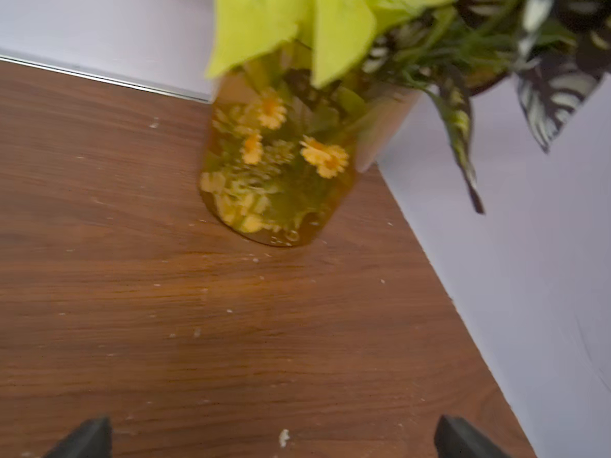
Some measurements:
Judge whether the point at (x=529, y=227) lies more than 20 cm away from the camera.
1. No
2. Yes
2.
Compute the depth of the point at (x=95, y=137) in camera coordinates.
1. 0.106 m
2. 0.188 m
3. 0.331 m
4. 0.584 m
3.
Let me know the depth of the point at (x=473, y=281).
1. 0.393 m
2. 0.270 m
1.
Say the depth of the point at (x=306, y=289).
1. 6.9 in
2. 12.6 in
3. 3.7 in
2.
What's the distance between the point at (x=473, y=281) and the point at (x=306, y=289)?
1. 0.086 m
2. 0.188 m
2.
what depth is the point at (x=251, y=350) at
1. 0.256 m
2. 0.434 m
1.
